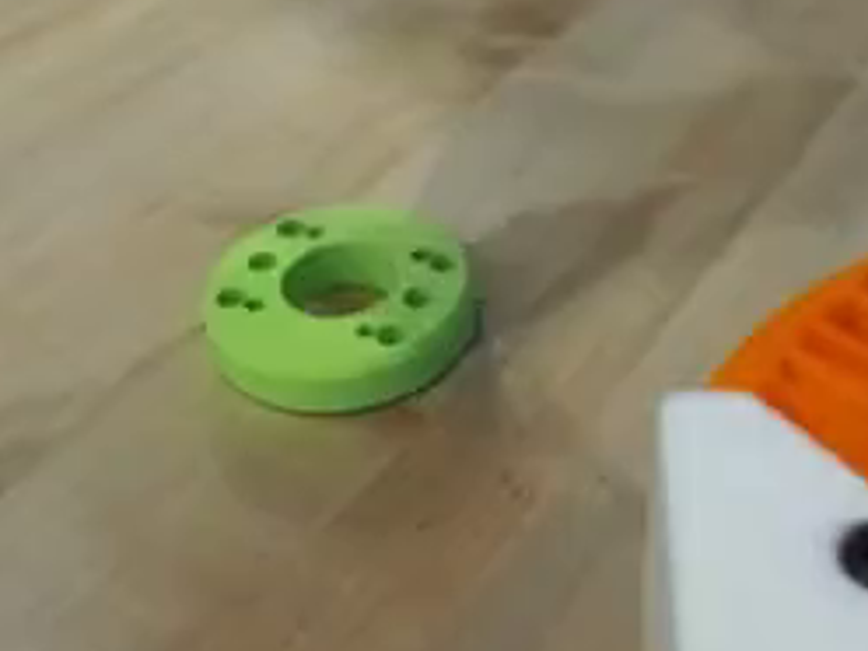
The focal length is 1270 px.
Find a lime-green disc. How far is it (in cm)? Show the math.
Location: (344, 306)
Endpoints: (204, 309), (477, 309)
Apparent size = 477 − 204 = 273 px
Actual size ≈ 8.8 cm
Distance from the camera = focal length × actual size / apparent size = 1270 × 8.8 / 273 = 40.9 cm
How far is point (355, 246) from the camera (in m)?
0.436
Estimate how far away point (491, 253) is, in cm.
46.5
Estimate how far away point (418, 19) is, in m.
0.606
